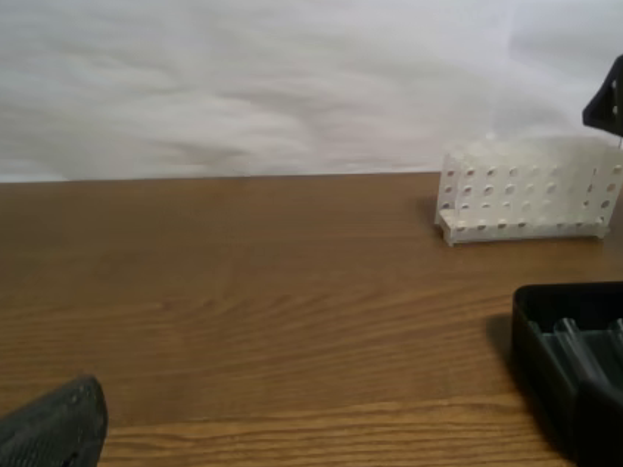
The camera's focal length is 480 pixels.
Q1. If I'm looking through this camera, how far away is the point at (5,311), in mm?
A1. 402 mm

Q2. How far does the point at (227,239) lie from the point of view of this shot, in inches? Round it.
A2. 20 in

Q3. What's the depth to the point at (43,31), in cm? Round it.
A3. 54 cm

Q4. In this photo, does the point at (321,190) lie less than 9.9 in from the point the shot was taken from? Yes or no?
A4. no

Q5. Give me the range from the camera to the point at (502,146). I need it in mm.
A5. 471 mm

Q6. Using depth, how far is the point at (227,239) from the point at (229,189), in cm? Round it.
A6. 12 cm

